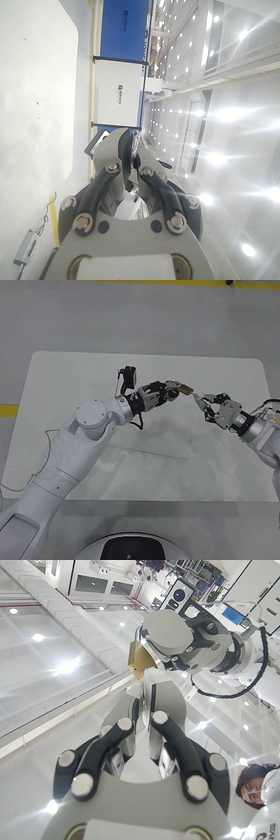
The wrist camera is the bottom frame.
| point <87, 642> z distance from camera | 4.3 m |
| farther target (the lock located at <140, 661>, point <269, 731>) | point <269, 731> |
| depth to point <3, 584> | 4.0 m |
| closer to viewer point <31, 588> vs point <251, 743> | point <31, 588> |
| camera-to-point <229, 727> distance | 5.1 m |
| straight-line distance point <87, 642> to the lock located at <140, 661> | 4.6 m |
